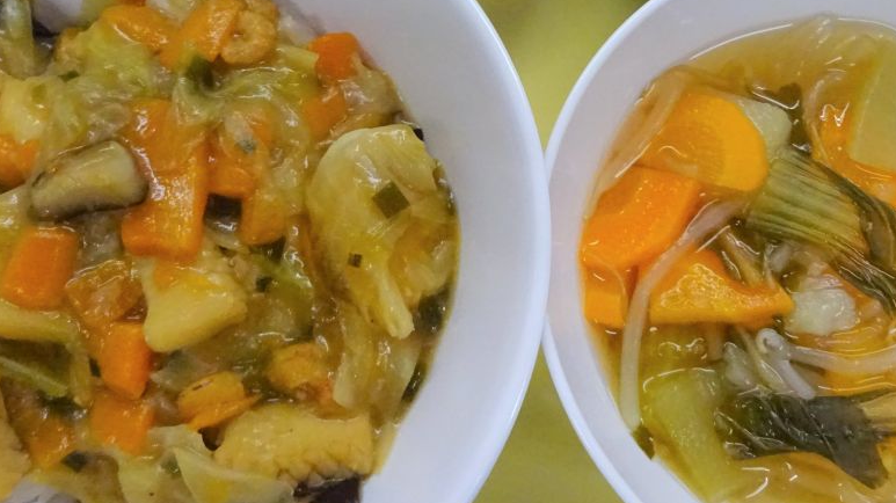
range to the cabbage piece at pixel 384,223	25.6 cm.
farther item, the orange carrot chunk at pixel 167,183 vs the spot at 633,358	The spot at 633,358.
extra camera distance the spot at 726,62 compared to the spot at 454,218	4.9 cm.
range to the green onion piece at pixel 816,428	29.1 cm.
